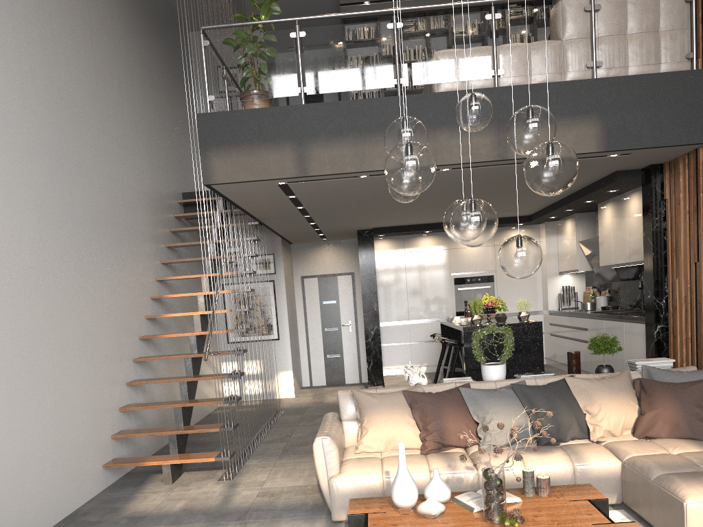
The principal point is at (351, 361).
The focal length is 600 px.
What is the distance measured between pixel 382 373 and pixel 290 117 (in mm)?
5273

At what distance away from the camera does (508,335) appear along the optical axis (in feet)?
17.1

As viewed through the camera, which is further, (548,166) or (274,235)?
(274,235)

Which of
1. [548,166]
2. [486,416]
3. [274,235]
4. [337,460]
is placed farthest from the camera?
[274,235]

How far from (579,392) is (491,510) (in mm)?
1936

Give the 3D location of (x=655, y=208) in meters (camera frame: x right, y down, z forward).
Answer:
(2.98, -1.50, 5.89)

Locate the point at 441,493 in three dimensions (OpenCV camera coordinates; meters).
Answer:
(0.50, 0.73, 3.32)

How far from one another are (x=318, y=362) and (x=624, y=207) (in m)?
5.94

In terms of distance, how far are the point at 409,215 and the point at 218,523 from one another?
5.29 meters

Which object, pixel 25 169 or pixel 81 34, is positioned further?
pixel 81 34

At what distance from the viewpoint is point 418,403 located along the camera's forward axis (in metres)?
4.64

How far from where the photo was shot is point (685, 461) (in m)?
3.77

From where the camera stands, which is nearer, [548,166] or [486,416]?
[548,166]

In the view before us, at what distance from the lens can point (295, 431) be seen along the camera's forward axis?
7.36 meters

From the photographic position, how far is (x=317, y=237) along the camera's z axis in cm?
1025

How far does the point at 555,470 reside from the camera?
4080mm

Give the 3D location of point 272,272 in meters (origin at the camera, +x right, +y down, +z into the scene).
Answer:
(-1.29, -1.46, 9.86)

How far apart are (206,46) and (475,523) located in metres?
4.52

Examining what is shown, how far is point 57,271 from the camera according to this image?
16.3ft

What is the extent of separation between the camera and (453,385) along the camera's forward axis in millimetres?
4914

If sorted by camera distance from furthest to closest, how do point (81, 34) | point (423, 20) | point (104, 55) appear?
point (104, 55), point (81, 34), point (423, 20)

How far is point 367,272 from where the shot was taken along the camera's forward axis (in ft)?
31.6

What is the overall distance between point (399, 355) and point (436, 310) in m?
0.96
